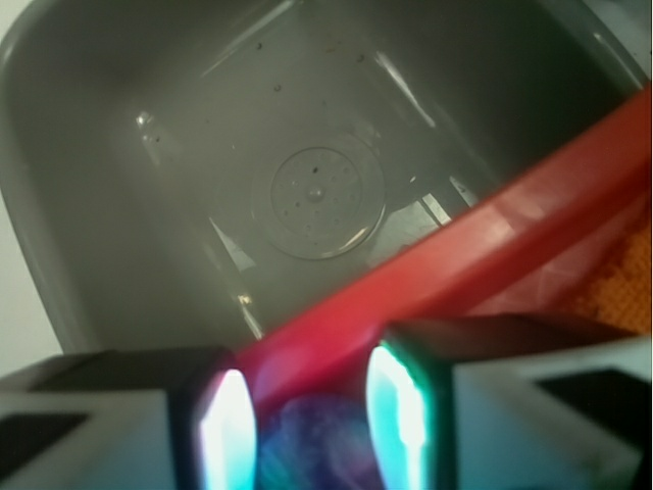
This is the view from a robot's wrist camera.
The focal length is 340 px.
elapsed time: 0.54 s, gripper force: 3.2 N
Q1. depth of the spot at <186, 133>
Measure in centimeters.
A1. approx. 16 centimetres

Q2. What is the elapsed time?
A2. The elapsed time is 0.54 s.

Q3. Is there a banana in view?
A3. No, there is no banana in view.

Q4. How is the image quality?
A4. Dim, grainy and partly blurry.

Q5. How far away does the spot at <270, 185> sit from the point where this was shot (centimeters)?
A5. approx. 15 centimetres

Q6. Please tell me the depth of the point at <318, 200> as seen from the camera. Measure in centimeters.
A6. approx. 15 centimetres

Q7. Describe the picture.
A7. A gripper's two jaws sit in front of a red edge and a grey plastic tub with a round mark on its base, with an orange textured material at the right.

Q8. Looking at this photo, what's the depth of the spot at <174, 264> (centimeters)?
A8. approx. 15 centimetres

